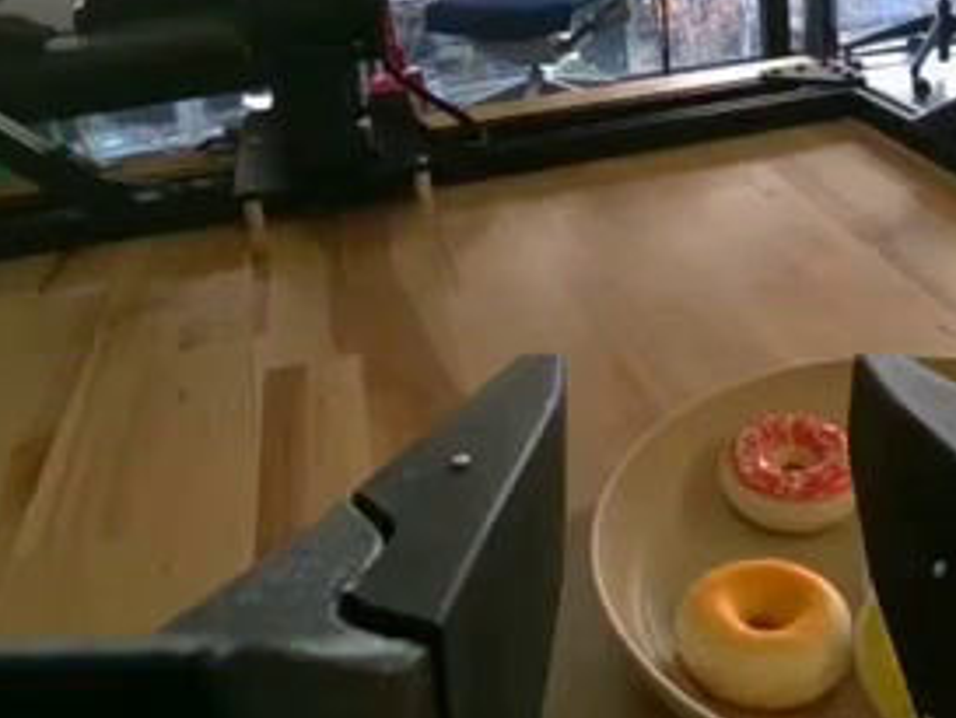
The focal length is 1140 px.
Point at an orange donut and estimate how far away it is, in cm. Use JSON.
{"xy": [765, 625], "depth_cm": 30.9}
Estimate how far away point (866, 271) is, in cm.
57.6
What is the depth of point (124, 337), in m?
0.578
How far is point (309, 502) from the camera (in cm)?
42.6
